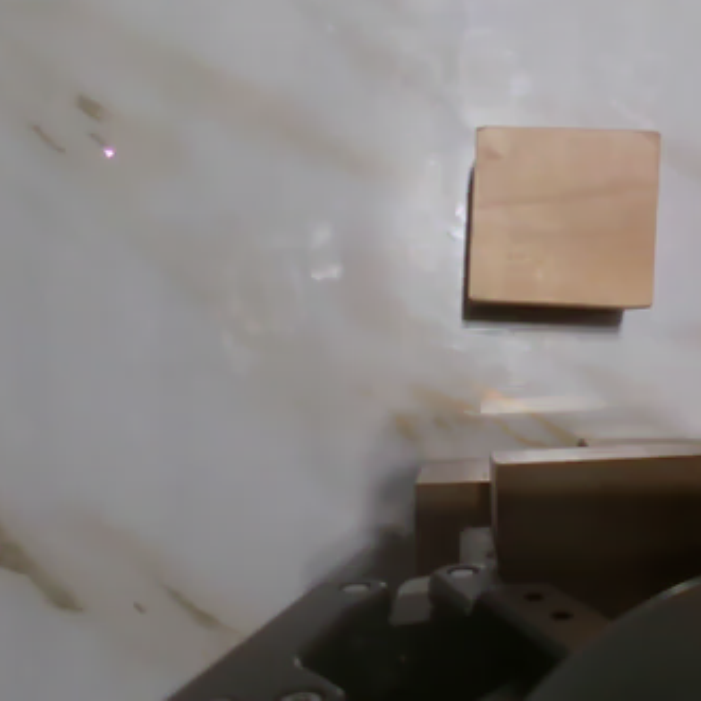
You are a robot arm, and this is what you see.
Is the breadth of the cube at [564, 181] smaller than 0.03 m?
no
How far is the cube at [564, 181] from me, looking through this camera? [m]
0.250 m
